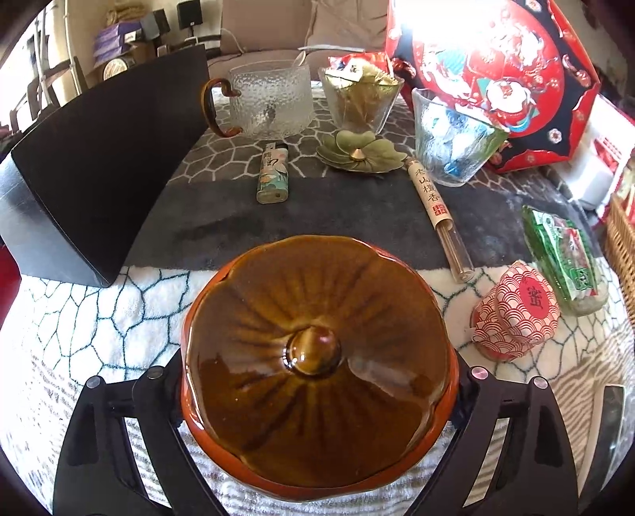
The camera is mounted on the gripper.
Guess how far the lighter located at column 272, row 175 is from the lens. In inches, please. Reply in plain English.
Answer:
Looks like 7.1 inches.
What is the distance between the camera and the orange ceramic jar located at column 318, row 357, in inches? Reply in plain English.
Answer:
The depth is 2.3 inches.
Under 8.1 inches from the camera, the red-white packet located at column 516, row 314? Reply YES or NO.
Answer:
YES.
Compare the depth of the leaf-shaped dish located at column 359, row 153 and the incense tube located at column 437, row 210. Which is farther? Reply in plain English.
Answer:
The more distant is the leaf-shaped dish.
